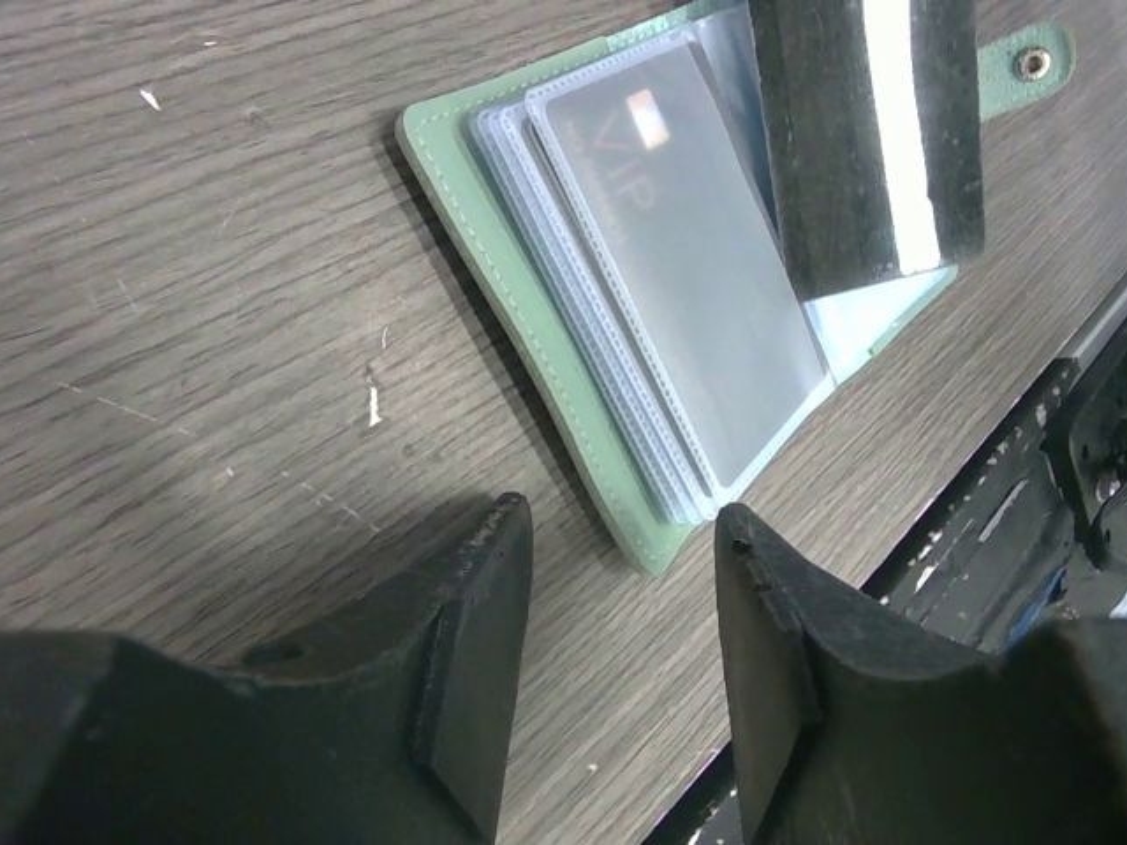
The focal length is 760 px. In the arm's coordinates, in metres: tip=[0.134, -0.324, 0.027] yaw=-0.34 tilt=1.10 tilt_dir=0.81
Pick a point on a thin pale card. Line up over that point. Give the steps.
Thin pale card: at (895, 124)
Where the gripper would land: (589, 517)
Offset right in the picture ≈ 0.060 m
Offset up in the picture ≈ 0.089 m
Picture right, in the arm's axes = (cos(yaw), sin(yaw)) = (cos(-0.34), sin(-0.34)) = (0.943, -0.333)
Picture up, in the arm's axes = (-sin(yaw), cos(yaw)) = (0.333, 0.943)
Move = offset right × picture right + offset up × picture up = 0.060 × (0.943, -0.333) + 0.089 × (0.333, 0.943) = (0.086, 0.064) m
Target = tip + move = (0.134, -0.324) + (0.086, 0.064) = (0.220, -0.260) m
Length of the move = √(0.086² + 0.064²) = 0.107 m
Lined up to begin with (within 0.02 m)? 0.107 ≥ 0.02, so no
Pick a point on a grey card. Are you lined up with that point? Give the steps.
Grey card: at (687, 219)
Where the gripper would land: (589, 517)
Offset right in the picture ≈ 0.015 m
Offset up in the picture ≈ 0.063 m
Picture right, in the arm's axes = (cos(yaw), sin(yaw)) = (cos(-0.34), sin(-0.34)) = (0.943, -0.333)
Picture up, in the arm's axes = (-sin(yaw), cos(yaw)) = (0.333, 0.943)
Move = offset right × picture right + offset up × picture up = 0.015 × (0.943, -0.333) + 0.063 × (0.333, 0.943) = (0.035, 0.054) m
Target = tip + move = (0.134, -0.324) + (0.035, 0.054) = (0.169, -0.270) m
Length of the move = √(0.035² + 0.054²) = 0.064 m
Lined up (within 0.02 m)? 0.064 ≥ 0.02, so no
